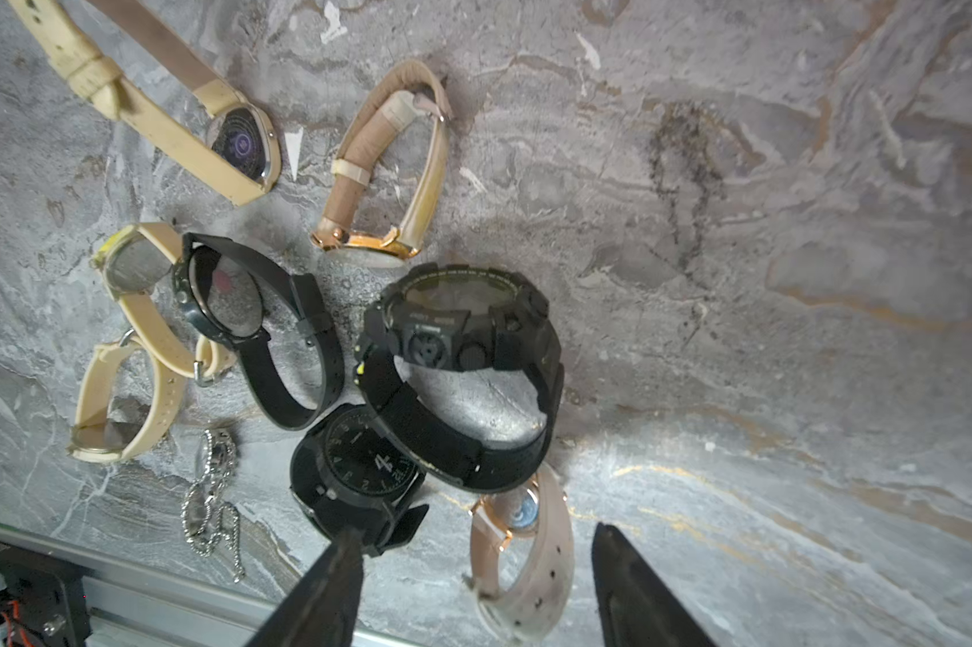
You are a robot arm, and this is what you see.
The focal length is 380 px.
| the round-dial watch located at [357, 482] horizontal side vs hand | Left |
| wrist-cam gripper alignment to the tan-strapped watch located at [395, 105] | 3 cm to the left and 9 cm up |
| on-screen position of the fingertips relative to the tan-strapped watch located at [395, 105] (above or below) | Below |
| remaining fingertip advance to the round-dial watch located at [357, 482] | 4 cm |
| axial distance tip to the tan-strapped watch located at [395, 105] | 10 cm |
